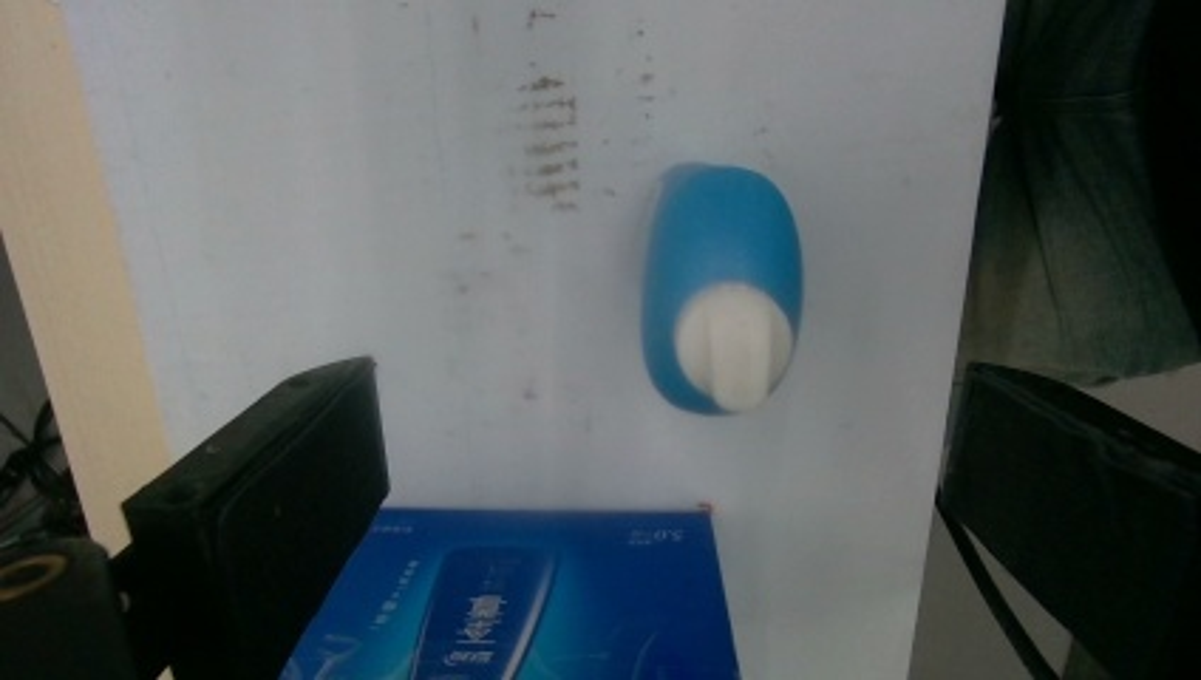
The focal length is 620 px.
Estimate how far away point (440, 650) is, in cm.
28.7
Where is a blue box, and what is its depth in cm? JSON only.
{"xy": [482, 593], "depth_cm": 32.6}
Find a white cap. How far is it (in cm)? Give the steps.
Location: (732, 327)
Edge pixels: (691, 302), (773, 384)
Span in the image = sqrt((773 - 691)^2 + (384 - 302)^2) = 116 px
Real span: about 3.3 cm
Distance from the camera = focal length * real span / span in the image = 620 * 3.3 / 116 = 17.6 cm
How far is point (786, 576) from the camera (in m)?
0.411
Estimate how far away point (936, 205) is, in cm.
34.2
